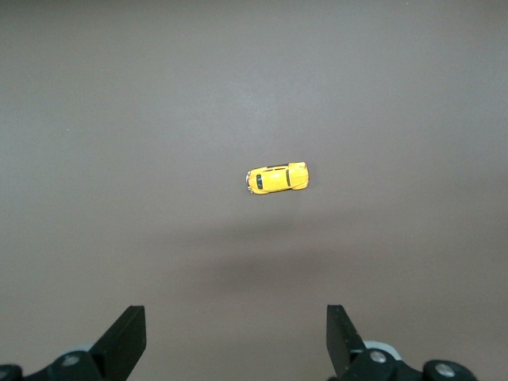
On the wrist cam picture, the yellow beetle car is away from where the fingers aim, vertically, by 2.1 inches up.
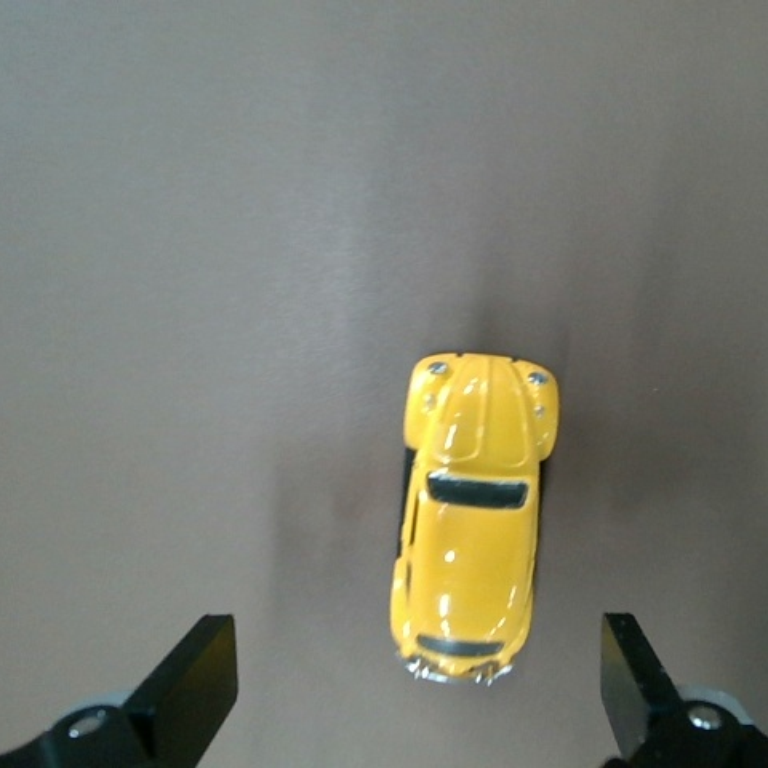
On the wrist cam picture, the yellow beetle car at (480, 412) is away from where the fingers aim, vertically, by 2.1 inches up.
